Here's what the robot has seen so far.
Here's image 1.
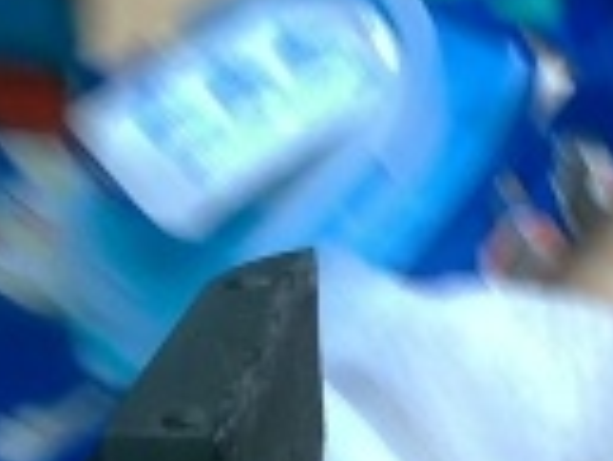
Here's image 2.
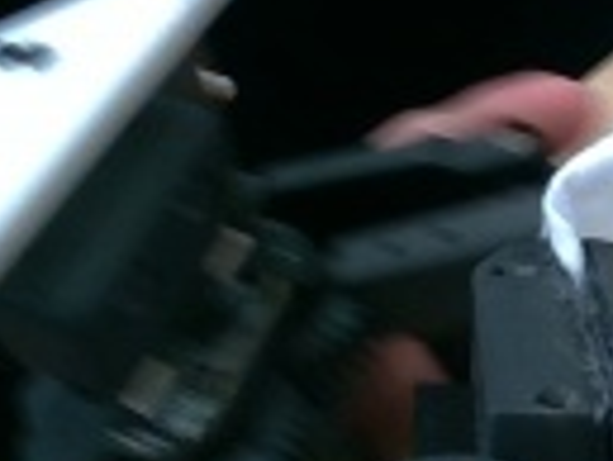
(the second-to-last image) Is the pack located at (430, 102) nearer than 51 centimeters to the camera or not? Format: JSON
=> {"value": true}
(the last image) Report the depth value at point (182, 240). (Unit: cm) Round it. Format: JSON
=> {"value_cm": 17}
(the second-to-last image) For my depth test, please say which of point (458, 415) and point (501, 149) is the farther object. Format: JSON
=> {"value": "point (501, 149)"}
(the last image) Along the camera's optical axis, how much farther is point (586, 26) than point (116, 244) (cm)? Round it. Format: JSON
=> {"value_cm": 89}
